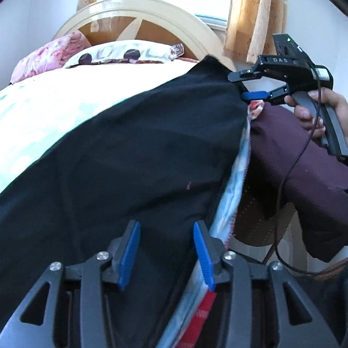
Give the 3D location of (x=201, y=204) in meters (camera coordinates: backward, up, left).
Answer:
(-0.139, -0.026, -0.024)

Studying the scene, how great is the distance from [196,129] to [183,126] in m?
0.01

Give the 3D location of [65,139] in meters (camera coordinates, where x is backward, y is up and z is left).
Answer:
(-0.129, 0.035, 0.104)

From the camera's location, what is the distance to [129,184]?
0.446 ft

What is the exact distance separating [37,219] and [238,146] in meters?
0.23

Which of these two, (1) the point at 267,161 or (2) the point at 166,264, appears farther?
(1) the point at 267,161

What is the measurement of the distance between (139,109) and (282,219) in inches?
19.58

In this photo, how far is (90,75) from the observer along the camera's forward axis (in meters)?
0.46

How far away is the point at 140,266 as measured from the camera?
98 millimetres

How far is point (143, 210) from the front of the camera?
0.13m

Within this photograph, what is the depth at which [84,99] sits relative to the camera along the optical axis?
0.853 ft

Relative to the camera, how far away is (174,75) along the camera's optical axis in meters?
0.37

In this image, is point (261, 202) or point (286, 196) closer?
point (286, 196)

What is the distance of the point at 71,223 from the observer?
0.354ft

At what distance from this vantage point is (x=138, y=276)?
9.3 cm

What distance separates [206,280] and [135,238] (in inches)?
2.02

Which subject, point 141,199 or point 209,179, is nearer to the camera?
point 141,199
